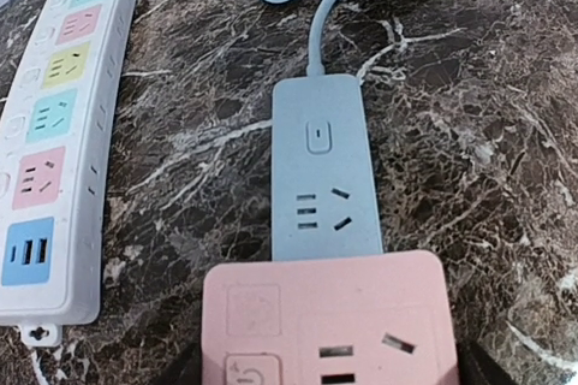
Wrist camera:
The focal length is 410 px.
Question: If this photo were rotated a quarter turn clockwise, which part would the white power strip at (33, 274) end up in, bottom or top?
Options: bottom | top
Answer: top

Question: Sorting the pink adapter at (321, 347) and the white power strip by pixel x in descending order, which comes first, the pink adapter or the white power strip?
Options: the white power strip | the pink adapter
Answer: the pink adapter

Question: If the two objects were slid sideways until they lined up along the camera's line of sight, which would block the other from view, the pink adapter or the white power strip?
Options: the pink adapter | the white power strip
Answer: the pink adapter

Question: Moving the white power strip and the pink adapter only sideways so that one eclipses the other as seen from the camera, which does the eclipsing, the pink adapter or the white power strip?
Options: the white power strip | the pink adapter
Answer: the pink adapter

